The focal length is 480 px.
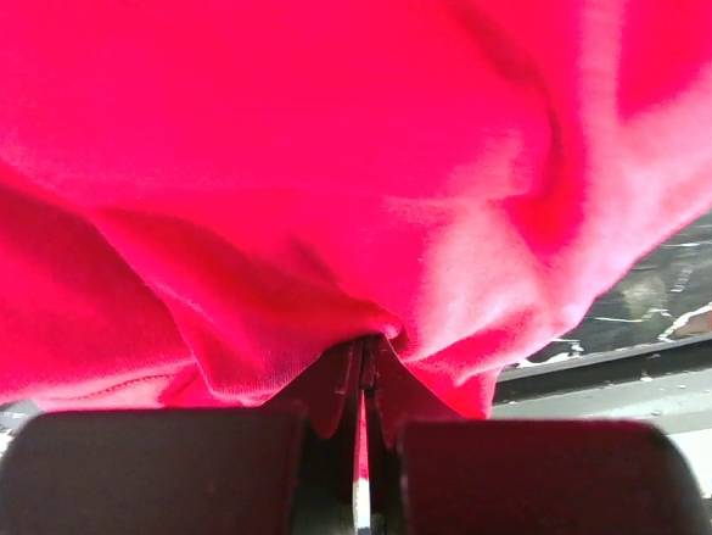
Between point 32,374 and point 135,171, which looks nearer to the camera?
point 135,171

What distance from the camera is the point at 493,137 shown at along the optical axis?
93mm

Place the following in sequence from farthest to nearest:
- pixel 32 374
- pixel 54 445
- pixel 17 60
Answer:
pixel 32 374
pixel 17 60
pixel 54 445

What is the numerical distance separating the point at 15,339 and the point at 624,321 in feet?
0.616

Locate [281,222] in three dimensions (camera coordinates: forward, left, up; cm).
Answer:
(10.6, 1.6, 1.0)

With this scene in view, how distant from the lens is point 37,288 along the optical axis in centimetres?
12.0

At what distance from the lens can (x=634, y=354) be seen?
0.662 ft

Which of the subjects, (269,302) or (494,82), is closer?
(494,82)

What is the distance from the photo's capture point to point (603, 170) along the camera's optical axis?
0.095 metres

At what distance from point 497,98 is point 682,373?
0.192 m

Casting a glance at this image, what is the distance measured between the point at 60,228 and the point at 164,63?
0.174 feet

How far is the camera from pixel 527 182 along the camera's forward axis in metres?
0.102

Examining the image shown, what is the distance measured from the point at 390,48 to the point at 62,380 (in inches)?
4.80

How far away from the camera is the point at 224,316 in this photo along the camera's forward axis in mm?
118

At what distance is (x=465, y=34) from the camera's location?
80 mm

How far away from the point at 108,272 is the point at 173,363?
0.105 ft

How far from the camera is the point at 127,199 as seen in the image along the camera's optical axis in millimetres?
100

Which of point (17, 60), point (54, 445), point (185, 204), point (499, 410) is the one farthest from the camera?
point (499, 410)

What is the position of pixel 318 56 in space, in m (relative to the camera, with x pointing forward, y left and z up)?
(0.083, 0.007, 0.037)

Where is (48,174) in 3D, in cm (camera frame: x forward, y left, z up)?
(9.4, 6.0, 1.8)

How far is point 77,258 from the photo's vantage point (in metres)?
0.118

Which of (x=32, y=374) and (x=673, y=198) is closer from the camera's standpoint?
(x=673, y=198)

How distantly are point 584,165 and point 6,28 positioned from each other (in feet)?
0.342
